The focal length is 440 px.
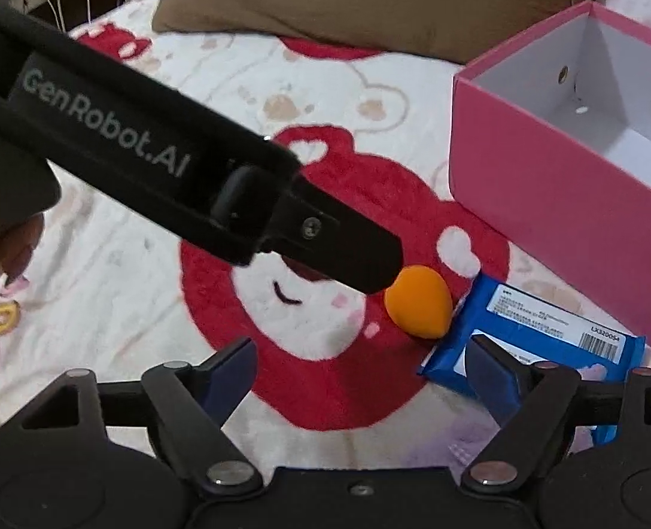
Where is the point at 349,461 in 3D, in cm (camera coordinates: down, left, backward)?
(10.6, -1.1, -22.5)

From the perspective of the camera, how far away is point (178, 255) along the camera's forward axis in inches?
12.74

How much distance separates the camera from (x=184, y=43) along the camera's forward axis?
0.561 m

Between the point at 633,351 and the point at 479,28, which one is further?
the point at 479,28

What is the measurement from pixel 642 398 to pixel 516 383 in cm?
3.1

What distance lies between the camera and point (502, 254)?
28.9 centimetres

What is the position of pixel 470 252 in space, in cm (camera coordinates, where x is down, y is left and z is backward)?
(-0.8, -9.8, -29.3)

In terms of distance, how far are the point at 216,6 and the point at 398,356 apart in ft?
1.742

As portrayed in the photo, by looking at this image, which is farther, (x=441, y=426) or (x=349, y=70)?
(x=349, y=70)

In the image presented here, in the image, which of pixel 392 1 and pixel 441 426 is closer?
pixel 441 426

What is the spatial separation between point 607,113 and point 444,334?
0.289 m

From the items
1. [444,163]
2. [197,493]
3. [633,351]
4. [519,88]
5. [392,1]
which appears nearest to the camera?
[197,493]

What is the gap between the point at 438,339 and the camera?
25.5 centimetres

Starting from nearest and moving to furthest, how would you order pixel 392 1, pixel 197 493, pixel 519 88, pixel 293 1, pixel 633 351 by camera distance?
pixel 197 493
pixel 633 351
pixel 519 88
pixel 392 1
pixel 293 1

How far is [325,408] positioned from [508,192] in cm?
17.3

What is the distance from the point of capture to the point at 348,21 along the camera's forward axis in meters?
0.451

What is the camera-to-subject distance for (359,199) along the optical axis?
1.090 feet

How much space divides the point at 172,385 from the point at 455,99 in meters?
0.222

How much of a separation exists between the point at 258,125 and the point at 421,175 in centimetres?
16.9

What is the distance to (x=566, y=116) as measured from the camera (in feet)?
1.150

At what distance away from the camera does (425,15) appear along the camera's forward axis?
402mm

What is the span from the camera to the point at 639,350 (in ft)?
0.727

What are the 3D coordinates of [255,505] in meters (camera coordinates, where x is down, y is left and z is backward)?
(0.033, 0.010, -0.055)
